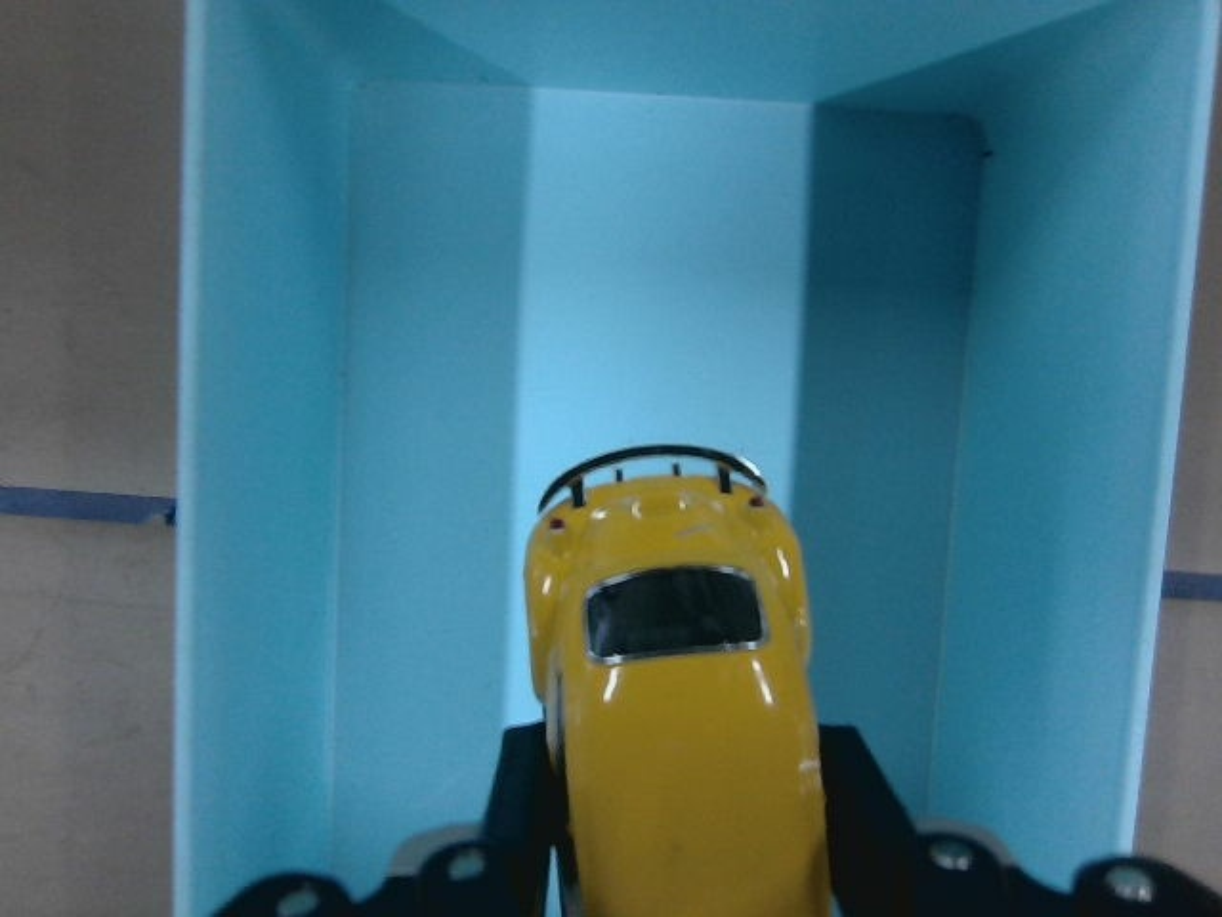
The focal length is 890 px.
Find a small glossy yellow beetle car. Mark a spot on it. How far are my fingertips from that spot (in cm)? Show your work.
Where the fingertips would meet: at (680, 778), depth: about 16.0 cm
Small glossy yellow beetle car: at (663, 577), depth: about 14.1 cm
Forward = object depth - fingertip depth = 14.1 - 16.0 = -1.9 cm
Right of the fingertips: about -0.4 cm
Down from the fingertips: about -3.9 cm
Total distance = sqrt(forward^2 + right^2 + down^2) = sqrt((-1.9)^2 + (-0.4)^2 + (-3.9)^2) = 4.4 cm
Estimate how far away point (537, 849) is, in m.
0.13
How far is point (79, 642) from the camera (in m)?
0.31
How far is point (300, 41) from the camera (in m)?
0.25
